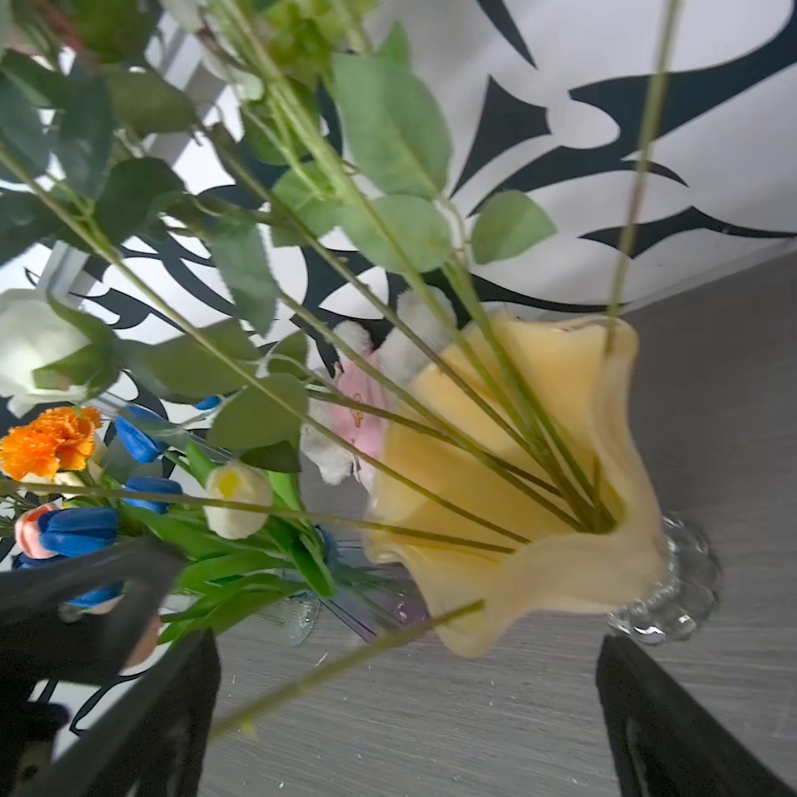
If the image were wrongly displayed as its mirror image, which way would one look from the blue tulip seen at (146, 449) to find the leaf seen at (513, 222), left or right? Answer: left
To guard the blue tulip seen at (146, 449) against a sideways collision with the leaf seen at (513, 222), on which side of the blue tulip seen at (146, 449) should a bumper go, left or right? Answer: right
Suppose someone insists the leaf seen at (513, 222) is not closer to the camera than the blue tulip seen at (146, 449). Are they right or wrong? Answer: wrong
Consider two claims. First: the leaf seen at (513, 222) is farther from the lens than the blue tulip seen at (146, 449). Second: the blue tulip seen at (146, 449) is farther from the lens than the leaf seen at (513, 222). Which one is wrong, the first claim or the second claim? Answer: the first claim
